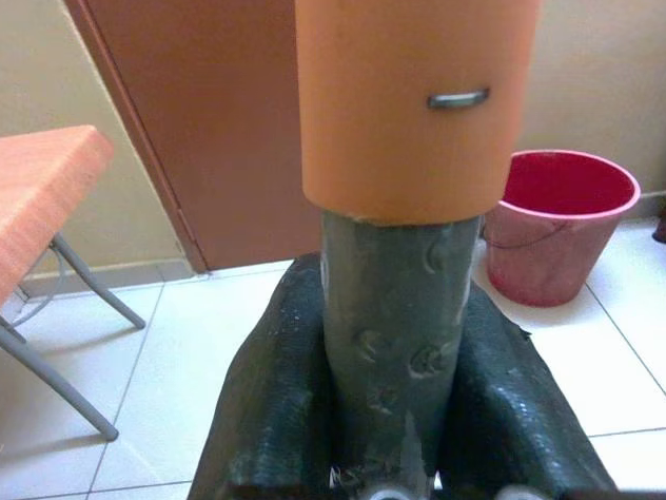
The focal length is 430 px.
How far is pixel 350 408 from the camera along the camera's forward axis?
0.062m

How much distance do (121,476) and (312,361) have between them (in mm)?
1013

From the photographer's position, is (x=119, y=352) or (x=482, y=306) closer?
(x=482, y=306)

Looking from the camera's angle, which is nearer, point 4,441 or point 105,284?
point 4,441

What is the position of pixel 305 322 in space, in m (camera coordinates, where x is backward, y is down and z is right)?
(-0.066, 0.011, -0.004)

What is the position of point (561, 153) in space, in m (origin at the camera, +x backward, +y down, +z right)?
(-0.999, -0.227, 0.538)

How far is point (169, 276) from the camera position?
4.206 ft

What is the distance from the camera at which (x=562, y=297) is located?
100.1 centimetres

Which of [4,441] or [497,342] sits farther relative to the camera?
[4,441]

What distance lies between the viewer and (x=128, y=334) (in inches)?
45.23

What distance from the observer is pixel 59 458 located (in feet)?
3.002

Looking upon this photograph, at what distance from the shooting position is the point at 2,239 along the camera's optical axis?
22.4cm

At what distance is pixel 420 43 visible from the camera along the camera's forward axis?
0.049 metres

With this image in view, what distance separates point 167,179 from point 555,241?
0.914 metres

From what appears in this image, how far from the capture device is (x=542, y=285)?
0.972 m

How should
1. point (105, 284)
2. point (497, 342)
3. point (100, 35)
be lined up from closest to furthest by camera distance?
point (497, 342)
point (100, 35)
point (105, 284)

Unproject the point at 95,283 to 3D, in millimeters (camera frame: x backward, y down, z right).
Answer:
(-1012, 78, -560)

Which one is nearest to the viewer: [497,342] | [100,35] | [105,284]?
[497,342]

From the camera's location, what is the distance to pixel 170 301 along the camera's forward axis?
122.0 cm

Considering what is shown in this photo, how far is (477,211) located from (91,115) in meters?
1.116

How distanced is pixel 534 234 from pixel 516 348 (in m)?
0.905

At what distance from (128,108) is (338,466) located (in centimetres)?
106.5

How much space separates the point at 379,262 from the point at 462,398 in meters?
0.023
